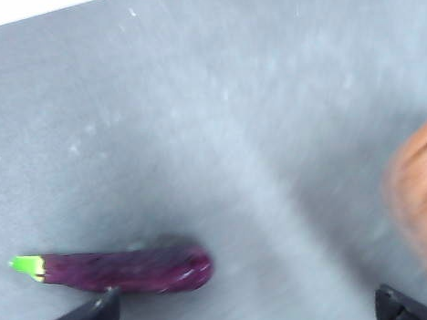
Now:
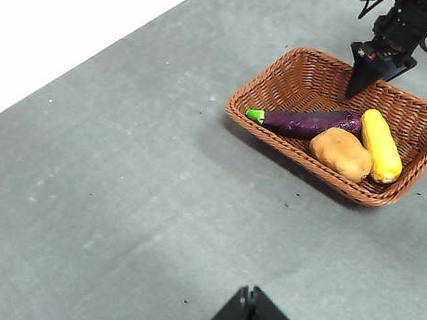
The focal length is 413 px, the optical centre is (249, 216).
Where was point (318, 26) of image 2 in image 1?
out of view
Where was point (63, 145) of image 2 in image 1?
[134, 83]
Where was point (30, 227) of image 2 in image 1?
[61, 190]
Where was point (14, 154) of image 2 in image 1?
[66, 73]
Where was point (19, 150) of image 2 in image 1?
[74, 71]
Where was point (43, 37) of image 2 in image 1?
out of view
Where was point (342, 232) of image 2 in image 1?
out of view
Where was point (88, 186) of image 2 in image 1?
[152, 156]
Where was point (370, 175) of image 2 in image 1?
out of view
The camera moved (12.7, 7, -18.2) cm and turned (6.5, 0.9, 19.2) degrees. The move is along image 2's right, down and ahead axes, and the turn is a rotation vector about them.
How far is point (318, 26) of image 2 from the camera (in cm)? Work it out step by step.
Same point in image 1: out of view, so can't triangulate
Depth ≈ 81.1 cm
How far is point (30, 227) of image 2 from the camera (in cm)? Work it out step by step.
Same point in image 1: (61, 190)
Lens distortion: small
With the camera's turn undone = (61, 190) rotated by (-6.5, -0.9, -19.2) degrees = (61, 301)
Disparity in y = 301 − 227 = 74 px
Pixels from centre = 301 − 216 = 85 px
Depth = (focal length × move down − pixels from centre × move ahead) ÷ disparity = (413 × 7 − 85 × (-18.2)) ÷ 74 = (2891 − (-1547)) ÷ 74 = 4438 ÷ 74 = 60.0 cm
